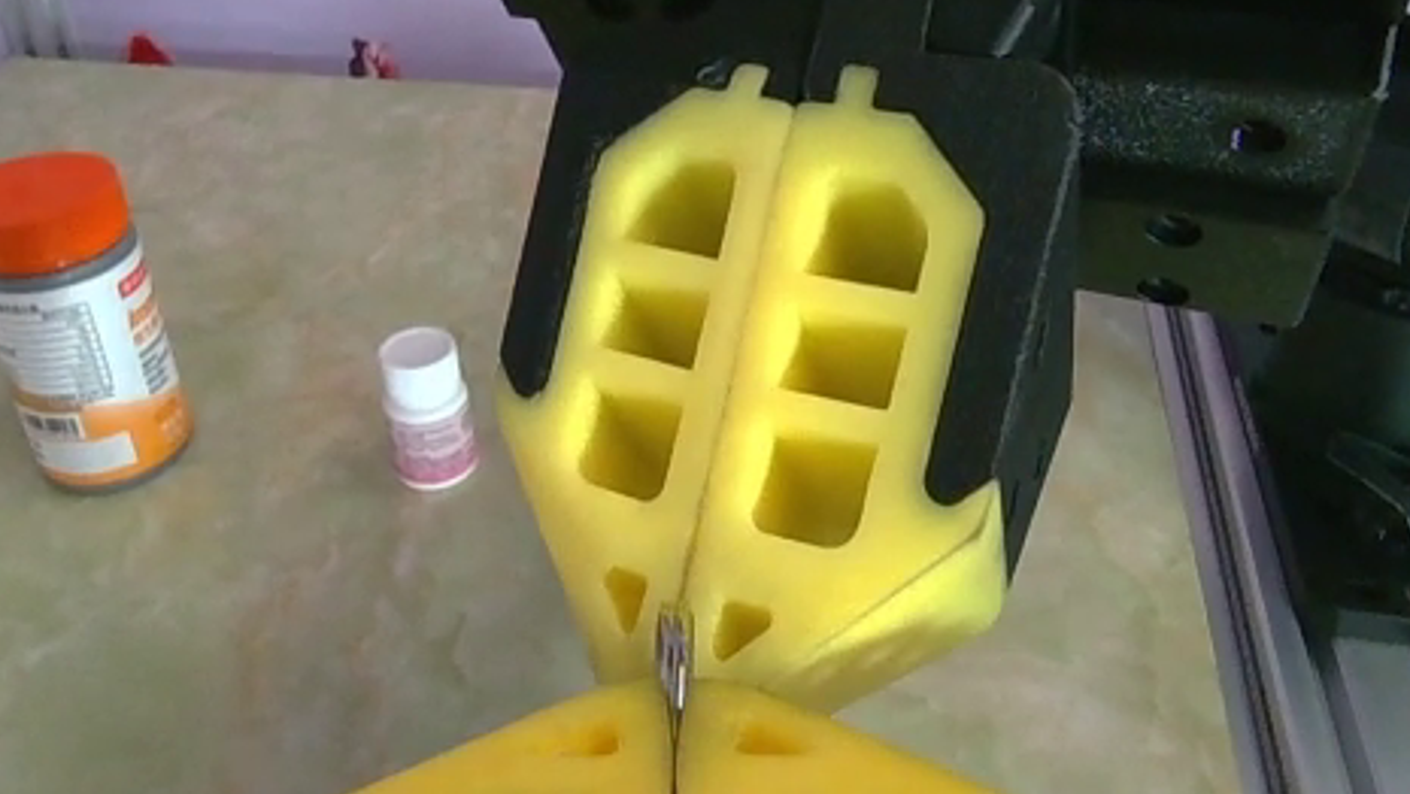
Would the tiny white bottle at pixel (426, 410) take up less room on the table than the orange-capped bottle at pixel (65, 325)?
yes

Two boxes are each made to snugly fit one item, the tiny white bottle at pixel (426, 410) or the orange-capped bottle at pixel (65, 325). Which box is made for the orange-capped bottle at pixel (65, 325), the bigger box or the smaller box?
the bigger box

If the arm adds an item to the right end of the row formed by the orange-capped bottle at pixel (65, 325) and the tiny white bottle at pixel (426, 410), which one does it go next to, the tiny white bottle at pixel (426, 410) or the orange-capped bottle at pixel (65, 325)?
the tiny white bottle

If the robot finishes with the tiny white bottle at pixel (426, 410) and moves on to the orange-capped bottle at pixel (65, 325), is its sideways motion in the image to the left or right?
left

